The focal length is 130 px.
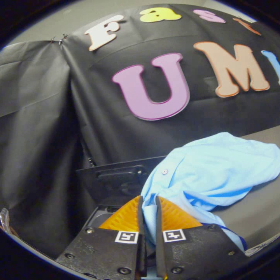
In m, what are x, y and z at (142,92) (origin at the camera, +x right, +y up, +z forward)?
(0.005, 0.223, 0.487)

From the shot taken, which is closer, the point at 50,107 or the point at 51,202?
the point at 51,202

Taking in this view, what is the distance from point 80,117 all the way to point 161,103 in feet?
1.245

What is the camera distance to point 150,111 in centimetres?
50.5

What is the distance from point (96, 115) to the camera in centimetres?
56.7

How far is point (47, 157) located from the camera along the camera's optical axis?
404mm

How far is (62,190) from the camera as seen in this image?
42.4cm

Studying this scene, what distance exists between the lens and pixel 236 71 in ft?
1.061

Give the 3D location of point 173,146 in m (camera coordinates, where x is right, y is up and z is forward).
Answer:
(0.141, -0.030, 0.516)

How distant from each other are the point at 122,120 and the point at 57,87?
1.269 feet

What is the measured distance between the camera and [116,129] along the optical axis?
0.572m

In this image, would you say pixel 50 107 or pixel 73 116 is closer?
pixel 50 107

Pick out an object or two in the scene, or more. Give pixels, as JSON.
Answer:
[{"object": "light blue shirt", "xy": [214, 170]}]

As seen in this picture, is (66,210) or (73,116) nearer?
(66,210)

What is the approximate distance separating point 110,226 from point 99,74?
63.2cm

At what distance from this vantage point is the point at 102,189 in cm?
42.2

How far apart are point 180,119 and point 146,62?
30.6 cm

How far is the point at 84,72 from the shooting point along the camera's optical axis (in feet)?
1.653
